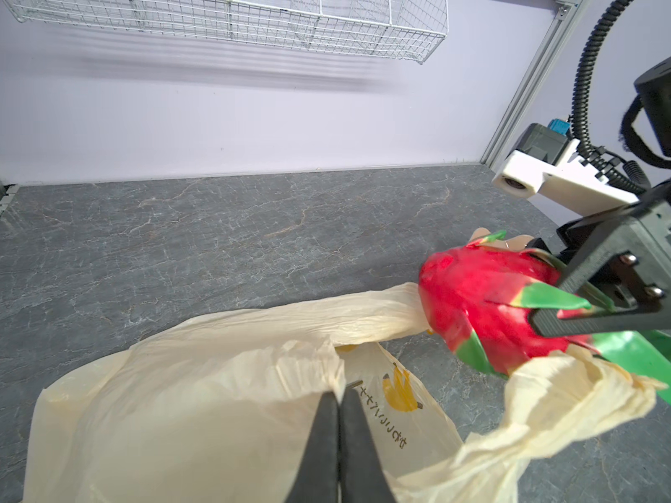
The spot at [648, 215] is how far from the camera? Round it. -> 17 centimeters
If I'm looking through this camera, how far away is the spot at [412, 174]? Round it. -> 76 centimeters
Work out whether the spot at [339, 383] or the spot at [652, 58] is the more distant one. -> the spot at [652, 58]
In this image, which is closer: the spot at [477, 328] or the spot at [129, 118]? -> the spot at [477, 328]
What distance is there between the spot at [652, 58] and the spot at [339, 383]? Round it. -> 87 centimeters
